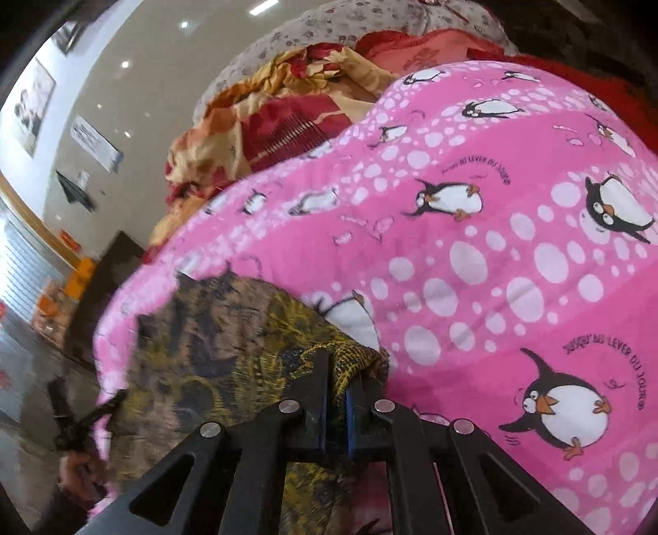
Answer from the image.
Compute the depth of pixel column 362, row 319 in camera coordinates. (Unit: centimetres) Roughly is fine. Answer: 16
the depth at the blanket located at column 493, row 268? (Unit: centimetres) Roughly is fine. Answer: 12
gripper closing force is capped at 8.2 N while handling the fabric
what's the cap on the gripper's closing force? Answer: 8.2 N
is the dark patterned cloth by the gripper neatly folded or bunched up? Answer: it's bunched up and wrinkled.
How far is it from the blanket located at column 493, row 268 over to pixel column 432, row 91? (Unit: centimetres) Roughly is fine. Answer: 23
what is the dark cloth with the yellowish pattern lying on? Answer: the pink bedding
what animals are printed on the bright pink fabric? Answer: it has black and white penguins printed on it.
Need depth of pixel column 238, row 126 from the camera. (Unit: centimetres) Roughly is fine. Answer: 53
